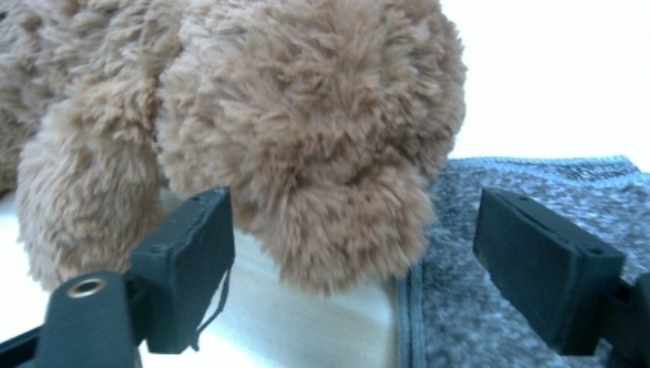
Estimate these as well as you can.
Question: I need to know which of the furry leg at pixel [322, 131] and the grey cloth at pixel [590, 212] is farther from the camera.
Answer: grey cloth

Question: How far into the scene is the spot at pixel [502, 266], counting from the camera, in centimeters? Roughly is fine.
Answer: 8

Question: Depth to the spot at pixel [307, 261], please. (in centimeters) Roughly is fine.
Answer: 11

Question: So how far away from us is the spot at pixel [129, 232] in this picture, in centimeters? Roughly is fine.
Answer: 14

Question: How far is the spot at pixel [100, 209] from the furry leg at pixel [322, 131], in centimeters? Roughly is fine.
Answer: 10

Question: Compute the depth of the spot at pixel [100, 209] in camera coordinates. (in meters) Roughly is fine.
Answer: 0.14

